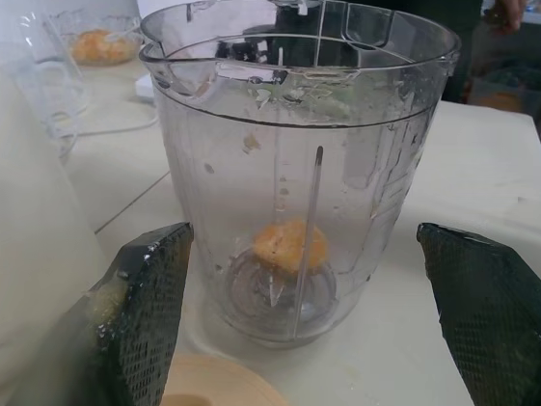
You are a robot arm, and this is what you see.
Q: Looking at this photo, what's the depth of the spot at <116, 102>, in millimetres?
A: 539
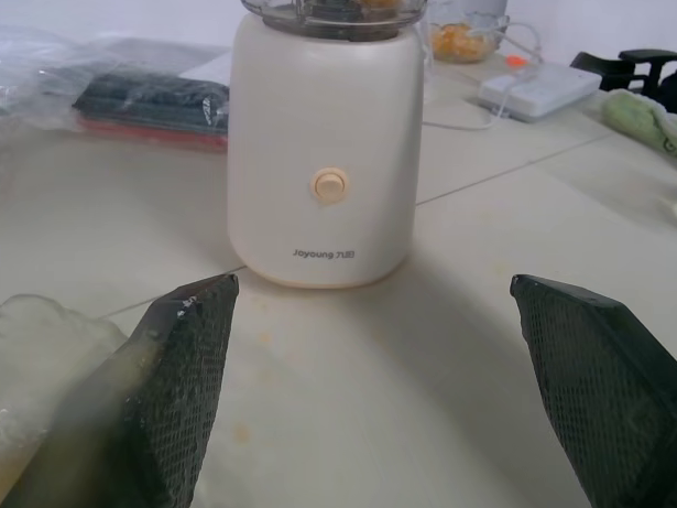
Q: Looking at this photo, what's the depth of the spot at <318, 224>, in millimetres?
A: 266
